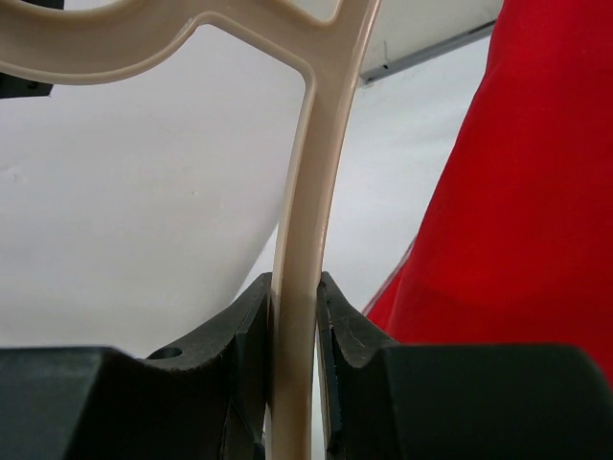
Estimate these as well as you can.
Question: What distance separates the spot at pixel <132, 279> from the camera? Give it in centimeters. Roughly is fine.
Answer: Approximately 73 cm

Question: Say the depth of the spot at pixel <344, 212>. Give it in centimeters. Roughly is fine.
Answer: Approximately 65 cm

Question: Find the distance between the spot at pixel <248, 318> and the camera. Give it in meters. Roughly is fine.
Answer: Approximately 0.10 m

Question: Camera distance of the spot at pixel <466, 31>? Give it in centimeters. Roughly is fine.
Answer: Approximately 67 cm

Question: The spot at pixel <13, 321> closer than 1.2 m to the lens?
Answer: Yes

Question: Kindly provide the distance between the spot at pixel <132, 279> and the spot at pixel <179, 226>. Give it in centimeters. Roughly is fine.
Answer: Approximately 13 cm

